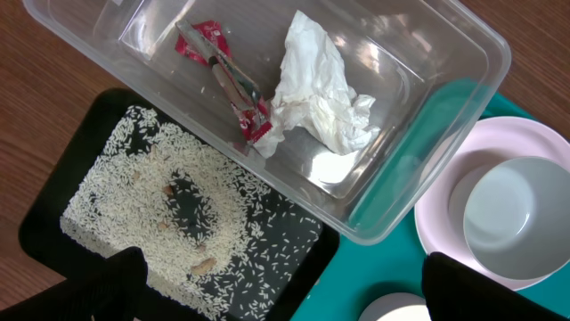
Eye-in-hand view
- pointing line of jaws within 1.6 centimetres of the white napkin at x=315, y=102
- No.
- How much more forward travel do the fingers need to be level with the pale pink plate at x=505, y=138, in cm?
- 21.6 centimetres.
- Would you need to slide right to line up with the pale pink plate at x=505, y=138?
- Yes.
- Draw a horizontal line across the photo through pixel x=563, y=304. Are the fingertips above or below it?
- Above.
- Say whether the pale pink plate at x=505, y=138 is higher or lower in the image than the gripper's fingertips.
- Higher.
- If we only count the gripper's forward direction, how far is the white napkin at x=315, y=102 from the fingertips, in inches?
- 7.5 inches.
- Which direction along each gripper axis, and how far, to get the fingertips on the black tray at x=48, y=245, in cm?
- 25.9 centimetres to the left, 14.7 centimetres down, 16.8 centimetres forward.
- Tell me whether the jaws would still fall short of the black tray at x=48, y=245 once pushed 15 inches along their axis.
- No.
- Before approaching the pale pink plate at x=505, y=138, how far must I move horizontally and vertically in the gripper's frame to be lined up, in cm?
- 23.5 centimetres to the right, 4.1 centimetres down.
